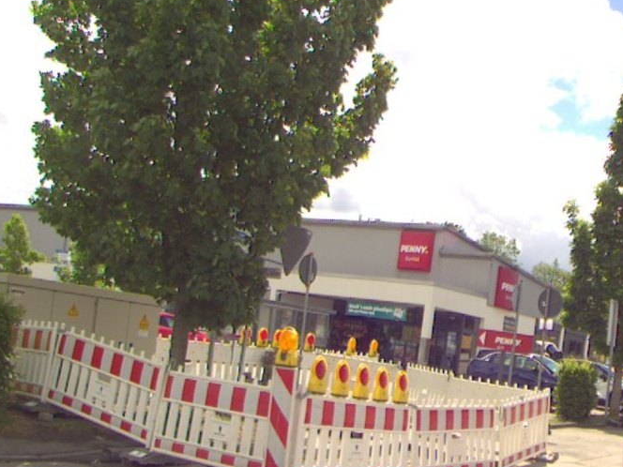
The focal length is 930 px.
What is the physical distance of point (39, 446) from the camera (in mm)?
10676

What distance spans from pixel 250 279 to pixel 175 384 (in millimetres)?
2180

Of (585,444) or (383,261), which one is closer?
(585,444)

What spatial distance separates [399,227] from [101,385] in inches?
1402

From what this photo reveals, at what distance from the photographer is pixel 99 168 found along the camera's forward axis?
38.0 ft

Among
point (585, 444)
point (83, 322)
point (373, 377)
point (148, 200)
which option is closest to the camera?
point (148, 200)

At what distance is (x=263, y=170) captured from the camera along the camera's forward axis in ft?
38.4

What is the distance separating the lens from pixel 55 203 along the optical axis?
12.5 m

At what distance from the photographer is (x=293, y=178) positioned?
13743mm

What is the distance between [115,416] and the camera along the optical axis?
42.4 feet

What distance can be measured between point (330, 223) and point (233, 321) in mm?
40146

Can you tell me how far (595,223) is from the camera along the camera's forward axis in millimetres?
25463

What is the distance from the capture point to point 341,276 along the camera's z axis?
148 ft

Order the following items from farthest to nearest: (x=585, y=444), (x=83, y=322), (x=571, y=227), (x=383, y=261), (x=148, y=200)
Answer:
(x=383, y=261), (x=571, y=227), (x=585, y=444), (x=83, y=322), (x=148, y=200)

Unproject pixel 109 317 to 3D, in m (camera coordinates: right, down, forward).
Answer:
(-3.22, 1.33, 15.46)

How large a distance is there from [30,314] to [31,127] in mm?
3112

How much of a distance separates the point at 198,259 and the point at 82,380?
4290 millimetres

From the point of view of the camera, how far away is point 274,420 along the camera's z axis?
9083 mm

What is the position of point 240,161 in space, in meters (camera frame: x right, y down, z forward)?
(-0.88, -0.86, 12.43)

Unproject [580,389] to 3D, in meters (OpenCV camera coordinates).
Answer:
(6.67, 3.65, 22.13)

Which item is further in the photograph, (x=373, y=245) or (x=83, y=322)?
(x=373, y=245)

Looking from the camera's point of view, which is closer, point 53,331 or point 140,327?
point 53,331

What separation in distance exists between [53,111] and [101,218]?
140 cm
